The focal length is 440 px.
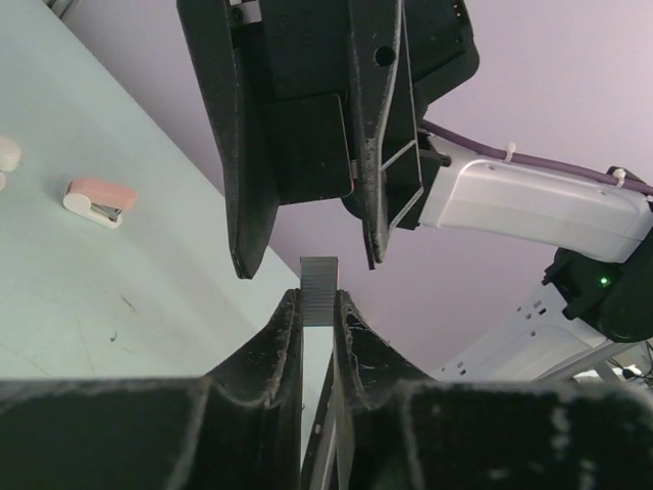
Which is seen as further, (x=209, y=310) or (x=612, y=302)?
(x=209, y=310)

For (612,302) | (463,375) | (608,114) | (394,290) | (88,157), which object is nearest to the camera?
(612,302)

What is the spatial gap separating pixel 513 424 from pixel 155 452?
2.6cm

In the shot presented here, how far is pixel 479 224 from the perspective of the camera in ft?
1.091

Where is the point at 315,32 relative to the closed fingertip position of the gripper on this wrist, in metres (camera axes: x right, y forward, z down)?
(-0.002, 0.026, -0.104)

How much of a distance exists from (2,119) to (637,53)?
2.626ft

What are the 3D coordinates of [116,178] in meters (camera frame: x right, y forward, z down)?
(-0.264, 0.549, -0.084)

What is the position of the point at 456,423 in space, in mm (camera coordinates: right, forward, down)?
(9, 32, 13)

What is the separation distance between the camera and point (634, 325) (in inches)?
14.48

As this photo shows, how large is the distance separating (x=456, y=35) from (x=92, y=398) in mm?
275

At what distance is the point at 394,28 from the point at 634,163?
2.169ft

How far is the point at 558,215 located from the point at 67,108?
22.54 inches

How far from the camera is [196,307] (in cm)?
52.0

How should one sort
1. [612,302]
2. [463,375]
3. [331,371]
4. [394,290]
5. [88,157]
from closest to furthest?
[331,371]
[612,302]
[463,375]
[88,157]
[394,290]

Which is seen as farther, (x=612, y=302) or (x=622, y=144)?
(x=622, y=144)

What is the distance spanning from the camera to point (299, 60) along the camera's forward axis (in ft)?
0.579

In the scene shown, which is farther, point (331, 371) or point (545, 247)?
point (545, 247)

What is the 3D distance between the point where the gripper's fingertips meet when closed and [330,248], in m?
0.649

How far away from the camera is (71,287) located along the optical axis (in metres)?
0.405

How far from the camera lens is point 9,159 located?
377 mm

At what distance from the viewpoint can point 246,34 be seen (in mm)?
178

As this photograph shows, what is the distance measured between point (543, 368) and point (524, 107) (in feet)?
1.337

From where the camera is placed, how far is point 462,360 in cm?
49.7

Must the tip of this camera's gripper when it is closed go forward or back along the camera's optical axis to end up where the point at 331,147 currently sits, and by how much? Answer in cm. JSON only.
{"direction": "forward", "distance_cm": 3.9}

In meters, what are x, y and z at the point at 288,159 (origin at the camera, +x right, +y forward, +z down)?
(-0.017, 0.191, -0.037)

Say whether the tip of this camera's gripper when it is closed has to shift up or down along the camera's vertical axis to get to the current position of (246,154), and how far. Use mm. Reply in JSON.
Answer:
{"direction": "up", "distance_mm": 52}

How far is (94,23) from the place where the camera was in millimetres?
707
